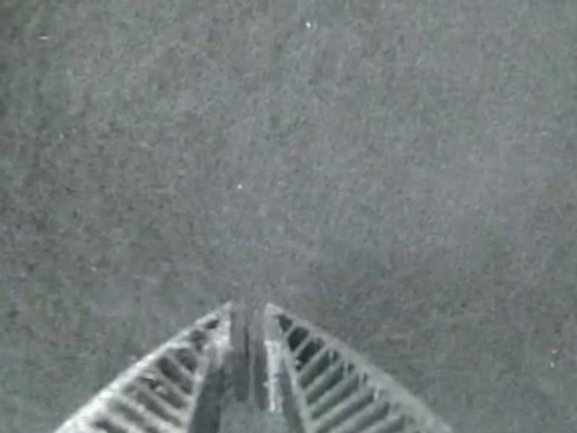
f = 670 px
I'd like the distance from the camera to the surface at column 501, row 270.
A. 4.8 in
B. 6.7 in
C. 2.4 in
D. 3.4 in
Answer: B. 6.7 in
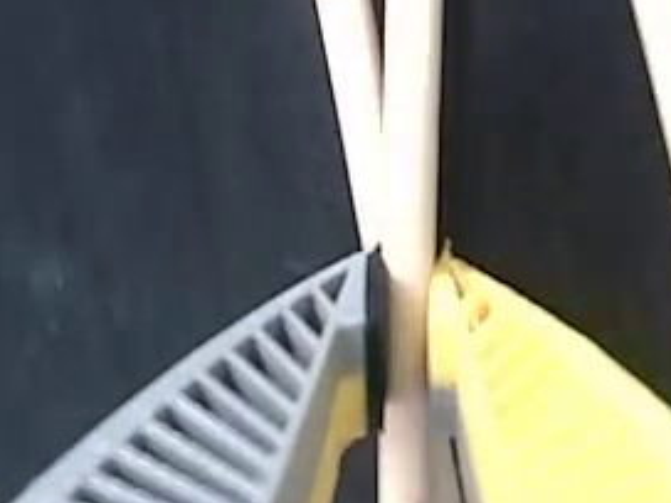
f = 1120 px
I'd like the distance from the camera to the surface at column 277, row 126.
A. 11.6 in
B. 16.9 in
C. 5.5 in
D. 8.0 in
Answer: C. 5.5 in
